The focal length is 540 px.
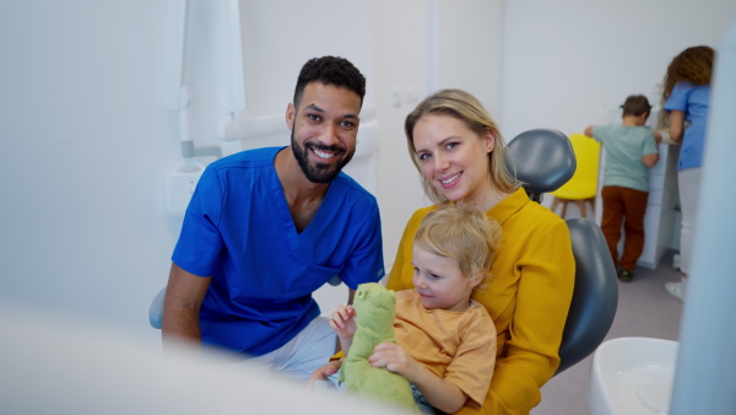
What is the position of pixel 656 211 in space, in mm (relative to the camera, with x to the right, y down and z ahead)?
(1629, 24, 3066)

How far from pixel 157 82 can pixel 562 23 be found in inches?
117

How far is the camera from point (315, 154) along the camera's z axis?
1.32 metres

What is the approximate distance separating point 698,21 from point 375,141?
2318mm

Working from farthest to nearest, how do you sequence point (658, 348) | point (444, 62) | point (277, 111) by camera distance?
point (444, 62) → point (277, 111) → point (658, 348)

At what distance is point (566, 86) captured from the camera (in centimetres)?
384

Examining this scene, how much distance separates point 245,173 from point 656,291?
2.46 m

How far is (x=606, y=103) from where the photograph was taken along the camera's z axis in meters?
3.67

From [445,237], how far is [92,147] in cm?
120

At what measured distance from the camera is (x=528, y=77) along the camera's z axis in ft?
13.2

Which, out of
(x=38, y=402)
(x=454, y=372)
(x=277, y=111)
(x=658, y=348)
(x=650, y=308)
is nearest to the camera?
(x=38, y=402)

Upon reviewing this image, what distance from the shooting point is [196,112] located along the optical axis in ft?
6.36

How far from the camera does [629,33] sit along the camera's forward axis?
11.5 ft

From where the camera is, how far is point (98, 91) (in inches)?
65.0

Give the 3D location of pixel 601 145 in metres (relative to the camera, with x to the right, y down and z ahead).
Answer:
(1.36, -0.36, 3.17)

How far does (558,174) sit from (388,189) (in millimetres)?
1848

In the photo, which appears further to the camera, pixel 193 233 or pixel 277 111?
pixel 277 111

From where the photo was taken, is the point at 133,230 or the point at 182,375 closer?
the point at 182,375

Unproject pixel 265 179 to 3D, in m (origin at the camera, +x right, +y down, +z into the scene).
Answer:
(-0.26, -0.07, 1.36)

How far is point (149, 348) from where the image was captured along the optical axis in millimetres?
229

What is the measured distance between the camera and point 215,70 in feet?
6.36

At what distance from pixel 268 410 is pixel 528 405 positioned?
3.20ft

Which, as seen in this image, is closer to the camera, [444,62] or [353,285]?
[353,285]
